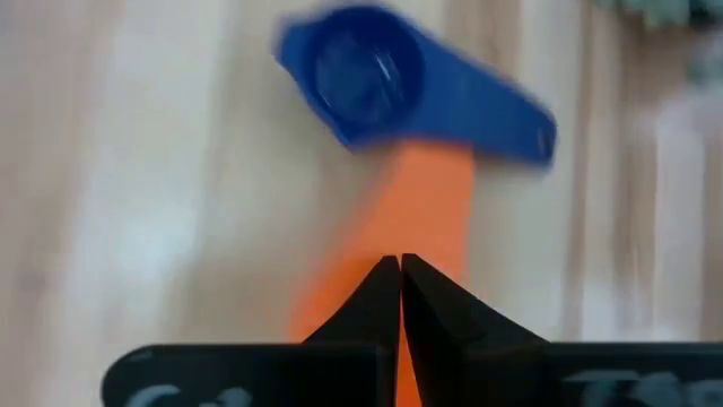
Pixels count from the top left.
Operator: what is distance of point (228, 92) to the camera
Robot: about 14.6 cm
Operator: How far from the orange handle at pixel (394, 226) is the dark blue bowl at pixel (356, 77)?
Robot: about 6.0 cm
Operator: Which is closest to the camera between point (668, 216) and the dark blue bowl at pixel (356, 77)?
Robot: the dark blue bowl at pixel (356, 77)
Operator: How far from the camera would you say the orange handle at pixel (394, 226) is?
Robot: about 13.7 cm
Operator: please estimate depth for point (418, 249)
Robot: about 13.5 cm
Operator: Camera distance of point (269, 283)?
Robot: about 14.4 cm
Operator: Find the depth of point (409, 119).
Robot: about 14.1 cm
